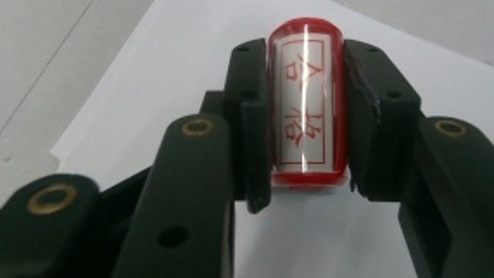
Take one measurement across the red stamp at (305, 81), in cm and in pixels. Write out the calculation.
Real size: about 4.9 cm
Edge pixels: (304, 17), (309, 187)
Size in pixels = sqrt((309 - 304)^2 + (187 - 17)^2) = 170 px
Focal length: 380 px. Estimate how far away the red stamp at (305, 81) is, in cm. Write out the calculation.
Depth = focal length * real size / size in pixels = 380 * 4.9 / 170 = 11.0 cm
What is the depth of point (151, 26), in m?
0.143
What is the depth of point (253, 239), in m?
0.125
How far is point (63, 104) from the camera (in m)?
0.138
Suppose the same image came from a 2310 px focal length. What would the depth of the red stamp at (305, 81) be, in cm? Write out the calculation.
Depth = focal length * real size / size in pixels = 2310 * 4.9 / 170 = 66.6 cm
